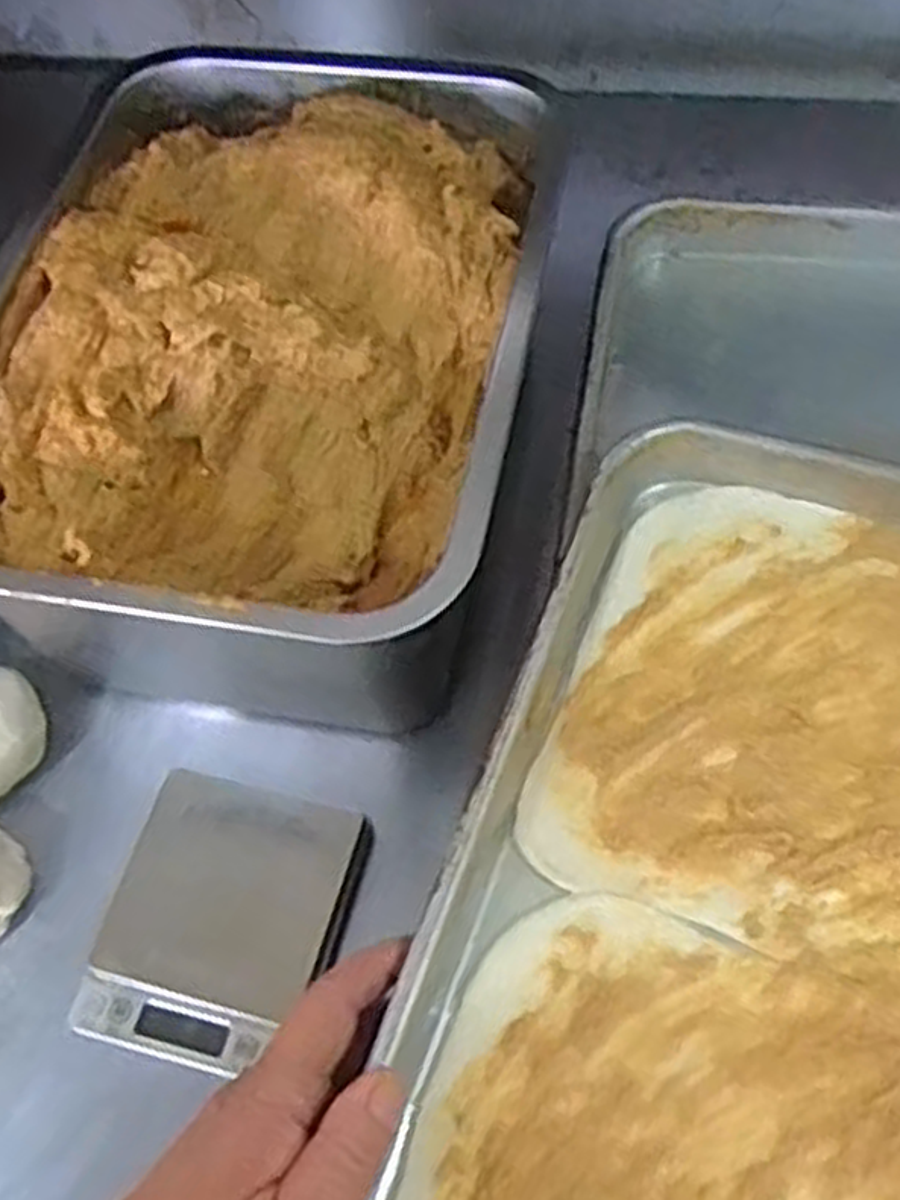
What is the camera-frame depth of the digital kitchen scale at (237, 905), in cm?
51.1
